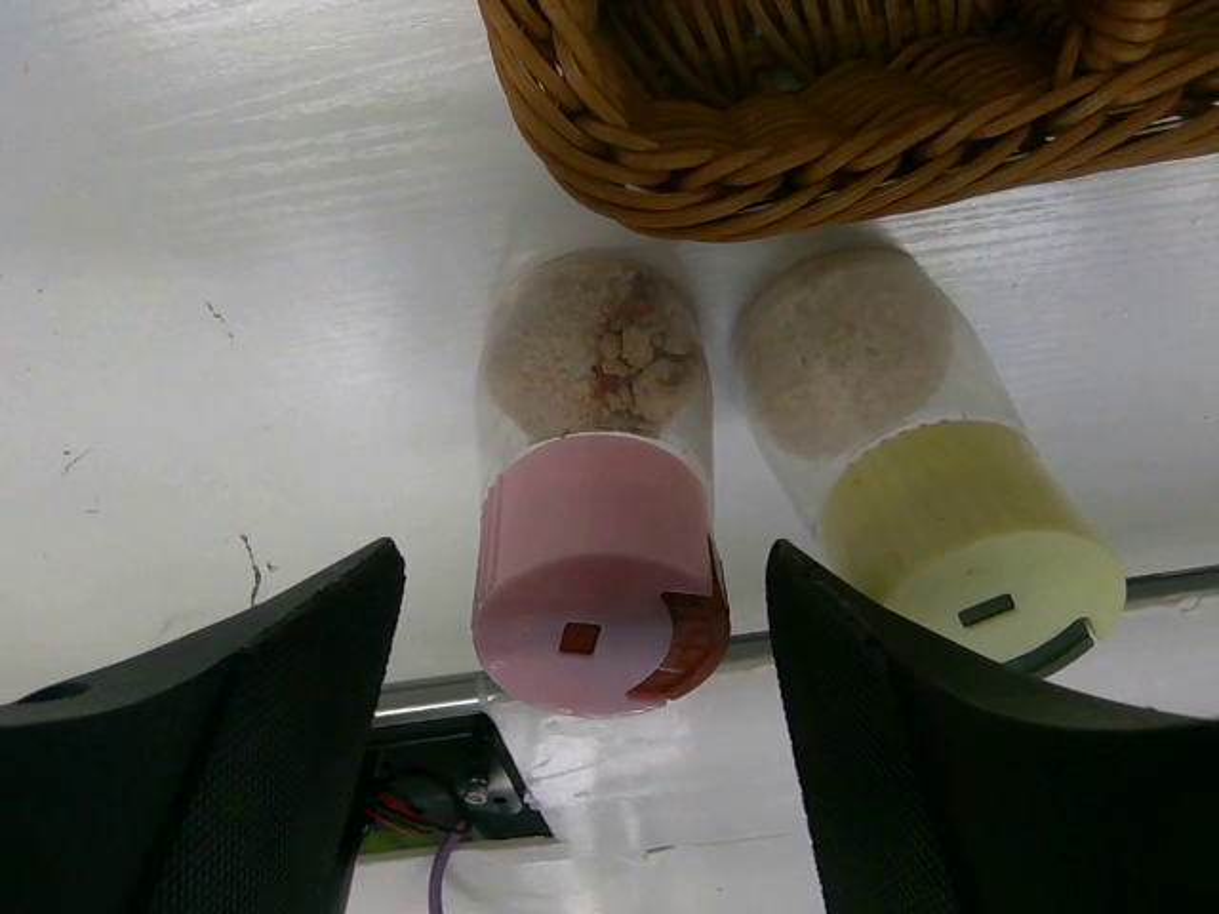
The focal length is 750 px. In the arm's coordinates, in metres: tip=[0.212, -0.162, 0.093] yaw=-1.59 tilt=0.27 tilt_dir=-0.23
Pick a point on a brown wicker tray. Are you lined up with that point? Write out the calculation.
Brown wicker tray: at (692, 119)
Going straight down, the gripper lands at: (579, 547)
Error right in the image ≈ 0.024 m
Error up in the image ≈ 0.072 m
Image right, in the arm's axes = (cos(yaw), sin(yaw)) = (cos(-1.59), sin(-1.59)) = (-0.019, -1.000)
Image up, in the arm's axes = (-sin(yaw), cos(yaw)) = (1.000, -0.019)
Move = error right · image right + error up · image up = 0.024 · (-0.019, -1.000) + 0.072 · (1.000, -0.019) = (0.072, -0.025) m
Goal = tip + move = (0.212, -0.162) + (0.072, -0.025) = (0.284, -0.187) m
Distance to move = √(0.072² + (-0.025)²) = 0.076 m
Lined up (within 0.02 m)? 0.076 ≥ 0.02, so no
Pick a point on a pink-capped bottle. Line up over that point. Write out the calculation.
Pink-capped bottle: at (599, 595)
Going straight down, the gripper lands at: (579, 547)
Error right in the image ≈ 0.003 m
Error up in the image ≈ 0.009 m, after correcting for the viewing angle (in raw pixels, the point is below the landing spot)
Image right, in the arm's axes = (cos(yaw), sin(yaw)) = (cos(-1.59), sin(-1.59)) = (-0.019, -1.000)
Image up, in the arm's axes = (-sin(yaw), cos(yaw)) = (1.000, -0.019)
Move = error right · image right + error up · image up = 0.003 · (-0.019, -1.000) + 0.009 · (1.000, -0.019) = (0.009, -0.003) m
Goal = tip + move = (0.212, -0.162) + (0.009, -0.003) = (0.221, -0.165) m
Distance to move = √(0.009² + (-0.003)²) = 0.009 m
Lined up before moving (within 0.02 m)? 0.009 < 0.02, so yes
